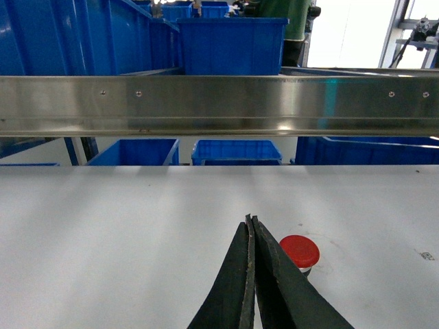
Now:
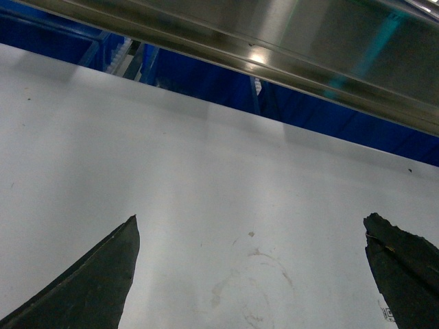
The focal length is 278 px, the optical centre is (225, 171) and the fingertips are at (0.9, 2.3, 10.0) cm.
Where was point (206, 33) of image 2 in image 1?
[235, 123]
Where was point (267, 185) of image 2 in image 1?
[303, 198]
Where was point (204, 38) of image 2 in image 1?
[235, 126]
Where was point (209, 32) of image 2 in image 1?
[238, 121]
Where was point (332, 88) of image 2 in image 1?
[320, 128]
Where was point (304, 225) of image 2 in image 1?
[337, 215]
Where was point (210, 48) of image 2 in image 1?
[241, 130]
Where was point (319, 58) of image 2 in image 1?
[306, 113]
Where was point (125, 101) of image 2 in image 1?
[199, 175]
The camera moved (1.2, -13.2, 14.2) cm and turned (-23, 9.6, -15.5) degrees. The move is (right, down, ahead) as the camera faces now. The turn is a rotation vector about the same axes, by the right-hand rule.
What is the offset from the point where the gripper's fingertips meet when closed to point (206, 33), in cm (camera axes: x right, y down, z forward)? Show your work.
Same point in image 1: (235, 123)
Lens distortion: small
With the camera's turn undone = (235, 123) rotated by (23, -9.6, 15.5) degrees = (218, -9)
Parallax in y = -9 - 33 = -42 px
Pixels from centre = -9 - 171 = -180 px
Depth = (focal length * move down - pixels from centre * move ahead) / parallax = (278 * (-13.2) - (-180) * 14.2) / (-42) = (-3669.6 - (-2556)) / (-42) = -1113.6 / (-42) = 26.5 cm
Right of the camera ~ -1.8 cm
Down from the camera ~ -13.4 cm
From the fingertips = (right, down, depth) - fingertips = (-1.8, -13.4, 26.5) - (0.9, 2.3, 10.0) = (-2.7, -15.7, 16.5) cm
Between the fingers? no
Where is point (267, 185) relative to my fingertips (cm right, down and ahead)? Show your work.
Same point in image 1: (303, 198)
Lens distortion: small
With the camera's turn undone = (303, 198) rotated by (23, -9.6, 15.5) degrees = (261, 100)
Parallax in y = 100 - 185 = -85 px
Pixels from centre = 100 - 171 = -71 px
Depth = (focal length * move down - pixels from centre * move ahead) / parallax = (278 * (-13.2) - (-71) * 14.2) / (-85) = (-3669.6 - (-1008.2)) / (-85) = -2661.4 / (-85) = 31.3 cm
Right of the camera = (x - centre x) * depth / focal length = (267 - 225) * 31.3 / 278 = 4.7 cm
Down from the camera = (y - centre y) * depth / focal length = (185 - 171) * 31.3 / 278 = 1.6 cm
From the fingertips = (right, down, depth) - fingertips = (4.7, 1.6, 31.3) - (0.9, 2.3, 10.0) = (3.8, -0.7, 21.3) cm
Between the fingers? no
